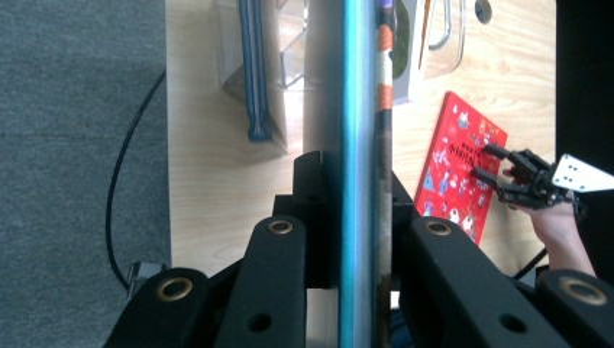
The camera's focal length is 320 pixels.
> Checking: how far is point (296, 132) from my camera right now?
Approximately 0.419 m.
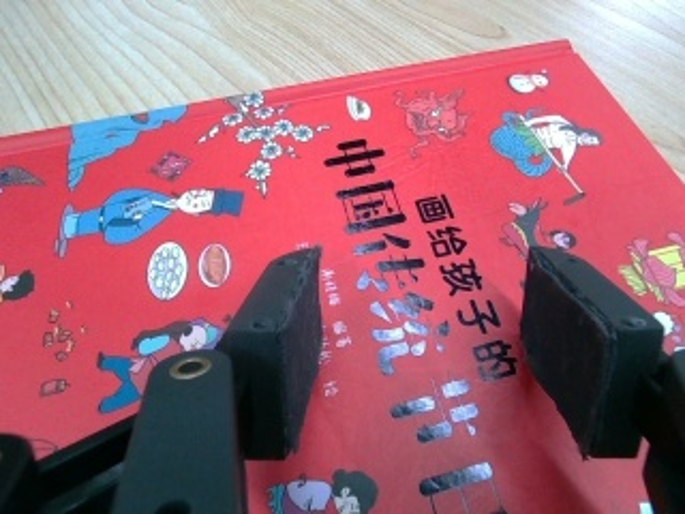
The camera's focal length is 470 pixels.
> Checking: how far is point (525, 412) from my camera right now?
Approximately 0.096 m.
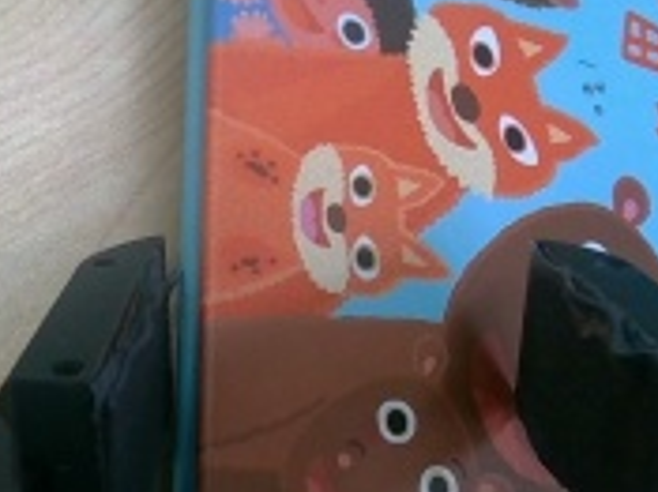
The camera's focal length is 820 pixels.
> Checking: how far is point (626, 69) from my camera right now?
Approximately 0.138 m.
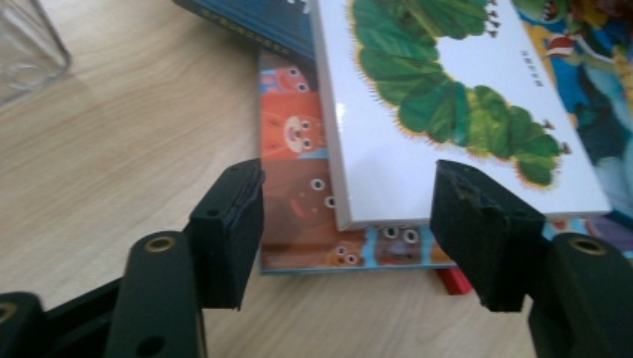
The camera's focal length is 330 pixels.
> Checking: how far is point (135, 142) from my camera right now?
Approximately 0.153 m.
